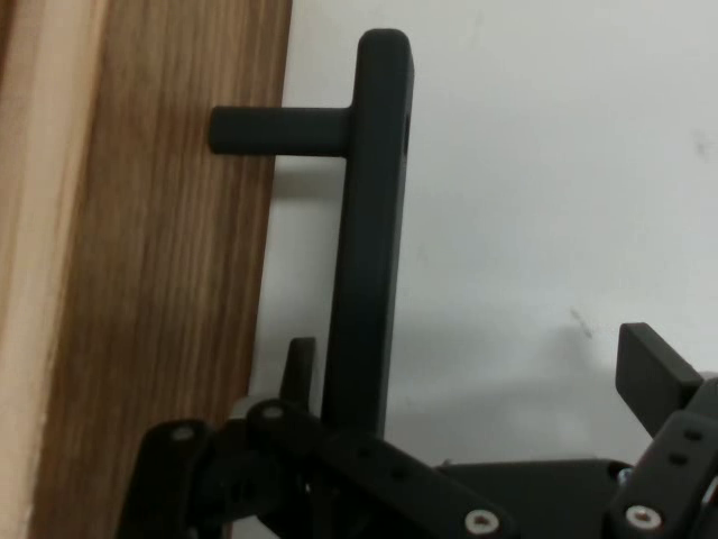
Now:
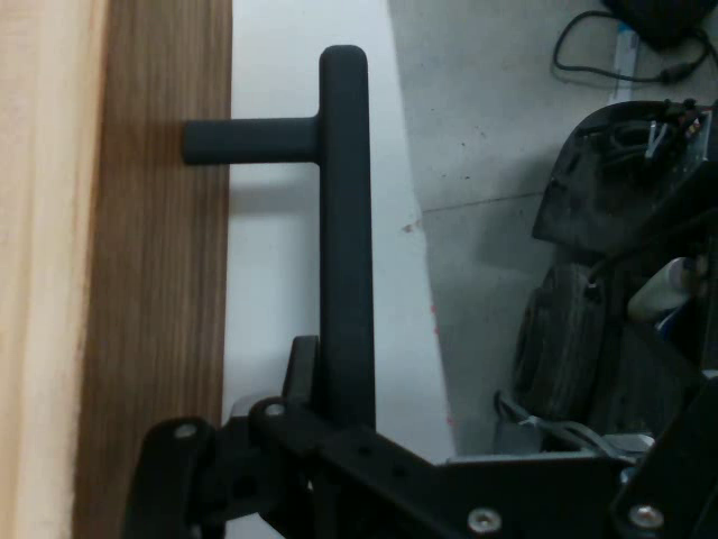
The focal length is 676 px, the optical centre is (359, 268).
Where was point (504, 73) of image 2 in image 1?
out of view
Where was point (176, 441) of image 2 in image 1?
on the gripper
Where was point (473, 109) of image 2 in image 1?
out of view
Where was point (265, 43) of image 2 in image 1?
out of view
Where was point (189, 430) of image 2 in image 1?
on the gripper
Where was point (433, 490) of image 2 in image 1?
on the gripper
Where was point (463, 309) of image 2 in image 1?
out of view
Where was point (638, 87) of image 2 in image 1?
out of view
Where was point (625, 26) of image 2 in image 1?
out of view
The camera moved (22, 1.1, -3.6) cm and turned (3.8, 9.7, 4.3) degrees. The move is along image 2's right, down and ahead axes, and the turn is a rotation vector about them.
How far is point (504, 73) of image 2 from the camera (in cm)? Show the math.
Match in image 1: out of view, so can't triangulate
Depth by eye ~ 93.0 cm
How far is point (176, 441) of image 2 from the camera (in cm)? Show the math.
Match in image 1: it moves with the camera, so can't triangulate
Depth by eye ~ 12.4 cm
